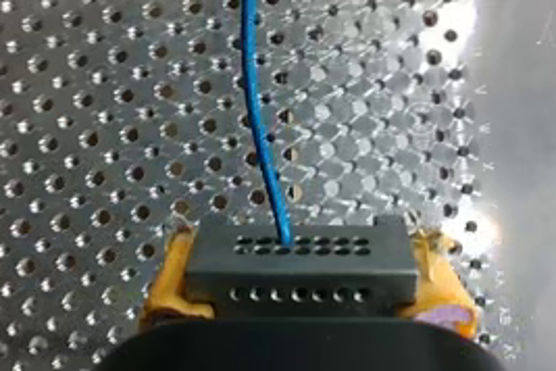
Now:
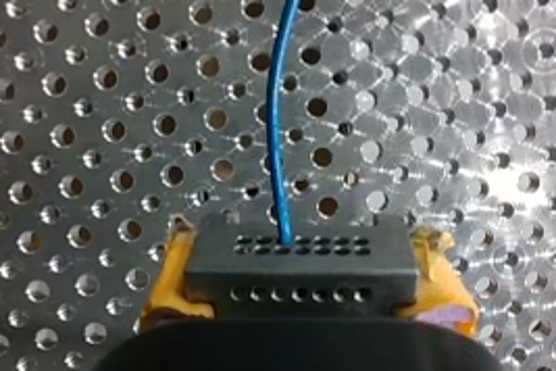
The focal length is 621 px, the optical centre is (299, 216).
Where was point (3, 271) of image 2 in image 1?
[4, 291]
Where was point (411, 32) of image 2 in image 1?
[323, 104]
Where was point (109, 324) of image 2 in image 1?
[88, 333]
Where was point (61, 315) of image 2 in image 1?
[50, 326]
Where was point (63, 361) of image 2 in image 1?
[51, 363]
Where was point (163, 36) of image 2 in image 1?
[134, 108]
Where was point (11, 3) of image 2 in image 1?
[16, 83]
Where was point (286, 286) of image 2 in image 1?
moved
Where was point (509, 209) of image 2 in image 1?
hidden
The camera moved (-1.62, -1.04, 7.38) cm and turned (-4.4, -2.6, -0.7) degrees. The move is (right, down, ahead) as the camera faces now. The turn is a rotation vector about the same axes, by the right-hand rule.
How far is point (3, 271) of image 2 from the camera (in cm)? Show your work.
In image 1: (4, 291)
Lens distortion: small
Corrected for the turn = (4, 291) rotated by (4.4, 2.6, 0.7) degrees = (39, 239)
Shift in x = 39 − 3 = 36 px
Pixels from centre = 39 − 299 = -260 px
Depth = (focal length × move right − pixels from centre × move ahead) / shift = (621 × (-1.62) − (-260) × 7.38) / 36 = (-1006.02 − (-1918.8)) / 36 = 912.78 / 36 = 25.4 cm
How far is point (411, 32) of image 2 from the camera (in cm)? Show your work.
In image 1: (323, 104)
Lens distortion: small
Corrected for the turn = (323, 104) rotated by (4.4, 2.6, 0.7) degrees = (354, 54)
Shift in x = 354 − 411 = -57 px
Pixels from centre = 354 − 299 = 55 px
Depth = (focal length × move right − pixels from centre × move ahead) / shift = (621 × (-1.62) − 55 × 7.38) / (-57) = (-1006.02 − 405.9) / (-57) = -1411.92 / (-57) = 24.8 cm
